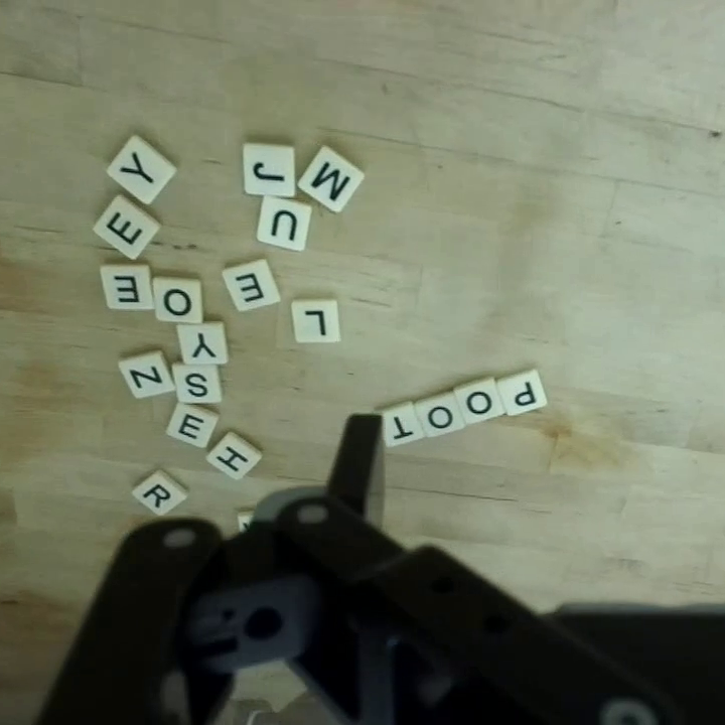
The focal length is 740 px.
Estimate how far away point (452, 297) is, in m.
0.30
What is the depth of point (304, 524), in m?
0.11
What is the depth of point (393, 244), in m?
0.29
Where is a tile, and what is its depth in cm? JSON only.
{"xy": [140, 169], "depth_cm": 27.3}
